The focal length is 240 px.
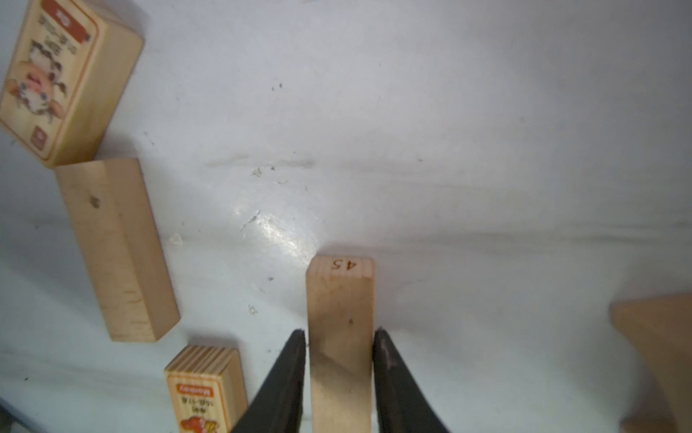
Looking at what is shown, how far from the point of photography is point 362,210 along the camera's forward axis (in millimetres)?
93

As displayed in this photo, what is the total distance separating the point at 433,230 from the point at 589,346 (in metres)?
0.071

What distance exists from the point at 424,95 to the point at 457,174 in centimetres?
2.8

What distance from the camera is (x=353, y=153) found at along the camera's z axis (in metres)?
0.089

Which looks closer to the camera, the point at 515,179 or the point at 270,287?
the point at 515,179

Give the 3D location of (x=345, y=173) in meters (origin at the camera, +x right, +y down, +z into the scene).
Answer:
(0.003, -0.011, 0.091)

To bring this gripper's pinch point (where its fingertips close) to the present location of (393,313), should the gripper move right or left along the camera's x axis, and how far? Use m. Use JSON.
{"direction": "right", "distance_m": 0.024}

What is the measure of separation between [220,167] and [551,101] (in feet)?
0.389

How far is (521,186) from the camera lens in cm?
8.3

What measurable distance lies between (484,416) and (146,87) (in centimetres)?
19.0

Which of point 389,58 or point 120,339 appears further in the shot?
point 120,339

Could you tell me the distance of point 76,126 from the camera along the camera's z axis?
0.093 metres

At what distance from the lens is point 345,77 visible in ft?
0.276

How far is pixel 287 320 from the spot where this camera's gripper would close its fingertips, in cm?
2.7

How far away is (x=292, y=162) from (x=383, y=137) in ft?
0.116

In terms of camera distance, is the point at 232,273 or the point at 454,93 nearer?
the point at 454,93

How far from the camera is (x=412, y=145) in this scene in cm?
8.5

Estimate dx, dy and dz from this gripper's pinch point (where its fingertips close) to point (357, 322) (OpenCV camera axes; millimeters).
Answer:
(8, -11, -7)

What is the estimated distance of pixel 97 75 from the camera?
3.42 inches

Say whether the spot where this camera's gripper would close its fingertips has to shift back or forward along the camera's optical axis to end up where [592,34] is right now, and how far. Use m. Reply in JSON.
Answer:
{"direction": "back", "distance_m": 0.023}

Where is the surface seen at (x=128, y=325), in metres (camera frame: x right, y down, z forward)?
(-0.092, 0.050, 0.107)

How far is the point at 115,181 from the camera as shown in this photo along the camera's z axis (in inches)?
3.73

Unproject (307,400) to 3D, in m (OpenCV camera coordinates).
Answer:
(-0.015, 0.089, 0.118)

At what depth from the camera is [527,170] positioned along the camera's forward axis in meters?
0.081
